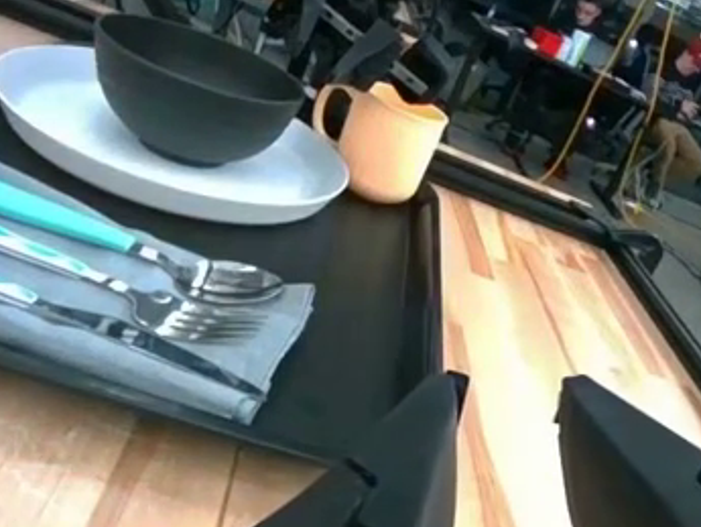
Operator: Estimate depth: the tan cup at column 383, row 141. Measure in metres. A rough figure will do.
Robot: 0.58 m
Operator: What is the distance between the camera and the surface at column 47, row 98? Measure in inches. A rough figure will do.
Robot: 21 in
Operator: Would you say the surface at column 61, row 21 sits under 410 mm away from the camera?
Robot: no
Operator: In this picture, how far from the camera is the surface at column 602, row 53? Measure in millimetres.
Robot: 4181 mm
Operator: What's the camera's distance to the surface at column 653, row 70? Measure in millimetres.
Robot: 4172 mm
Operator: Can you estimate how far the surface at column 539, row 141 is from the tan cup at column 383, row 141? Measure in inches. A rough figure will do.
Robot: 162 in
